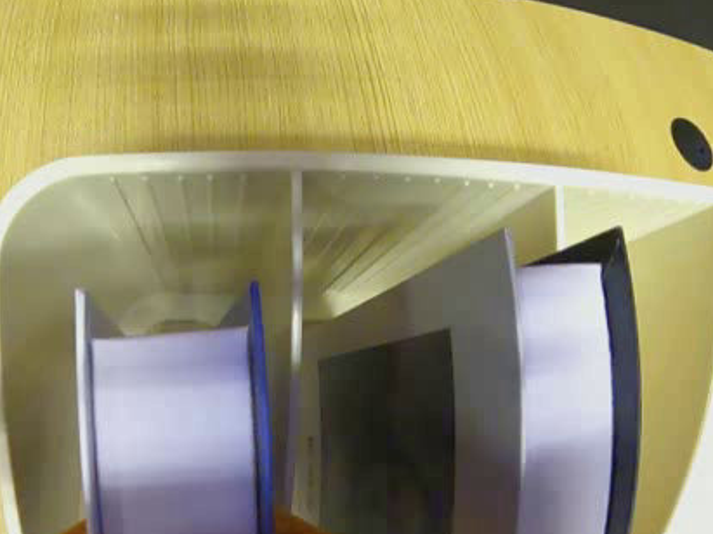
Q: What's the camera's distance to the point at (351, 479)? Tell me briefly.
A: 19.0 cm or so.
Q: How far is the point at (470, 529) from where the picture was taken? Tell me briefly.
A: The point at (470, 529) sits about 11.4 cm away.
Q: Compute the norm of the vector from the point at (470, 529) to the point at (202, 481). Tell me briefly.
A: 6.5 cm or so.
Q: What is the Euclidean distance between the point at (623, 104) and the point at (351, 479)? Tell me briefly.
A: Best guess: 43.2 cm.
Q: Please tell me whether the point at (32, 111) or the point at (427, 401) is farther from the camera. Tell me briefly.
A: The point at (32, 111) is farther.
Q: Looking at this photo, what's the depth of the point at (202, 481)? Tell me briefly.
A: The point at (202, 481) sits about 9.1 cm away.
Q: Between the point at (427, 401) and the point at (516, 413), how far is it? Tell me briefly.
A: They're about 3.7 cm apart.
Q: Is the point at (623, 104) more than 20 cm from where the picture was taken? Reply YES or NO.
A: YES
